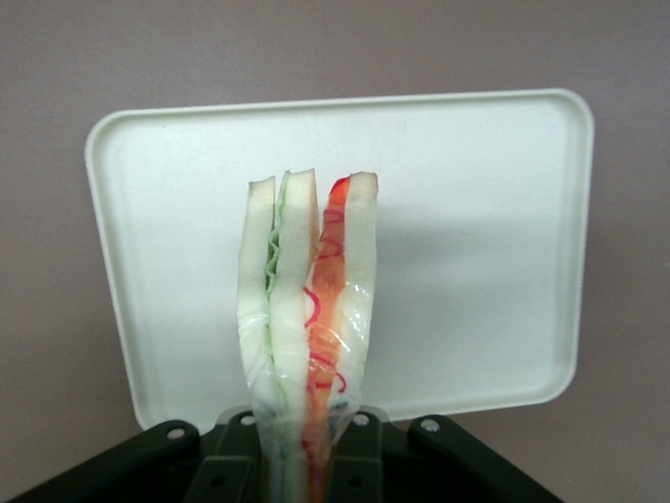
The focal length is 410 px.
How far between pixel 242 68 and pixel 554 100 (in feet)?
0.794

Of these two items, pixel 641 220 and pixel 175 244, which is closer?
pixel 175 244

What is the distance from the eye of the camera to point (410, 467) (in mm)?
101

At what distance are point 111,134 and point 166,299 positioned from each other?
12.9 centimetres

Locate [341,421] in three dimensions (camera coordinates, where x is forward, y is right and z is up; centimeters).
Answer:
(11.3, 0.1, -4.6)

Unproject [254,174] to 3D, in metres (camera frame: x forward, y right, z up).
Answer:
(0.308, -0.063, 0.063)

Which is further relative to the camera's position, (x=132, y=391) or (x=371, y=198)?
(x=132, y=391)

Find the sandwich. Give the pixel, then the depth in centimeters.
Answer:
(309, 304), 11.4 centimeters

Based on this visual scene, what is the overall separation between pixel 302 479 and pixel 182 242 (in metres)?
0.249

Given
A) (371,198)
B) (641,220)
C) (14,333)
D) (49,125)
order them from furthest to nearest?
(641,220)
(14,333)
(49,125)
(371,198)

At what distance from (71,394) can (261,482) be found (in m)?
0.314

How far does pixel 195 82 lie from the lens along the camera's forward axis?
11.51 inches

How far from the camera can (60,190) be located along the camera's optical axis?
0.300 metres

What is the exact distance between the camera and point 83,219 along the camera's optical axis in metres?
0.306

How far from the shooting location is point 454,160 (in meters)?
0.321

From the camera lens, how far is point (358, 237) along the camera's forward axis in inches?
4.85

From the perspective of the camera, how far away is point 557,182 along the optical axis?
334 mm

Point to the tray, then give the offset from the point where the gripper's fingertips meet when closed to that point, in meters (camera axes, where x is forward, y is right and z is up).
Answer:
(471,230), offset (0.172, 0.123, 0.075)

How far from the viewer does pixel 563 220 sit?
34.1cm
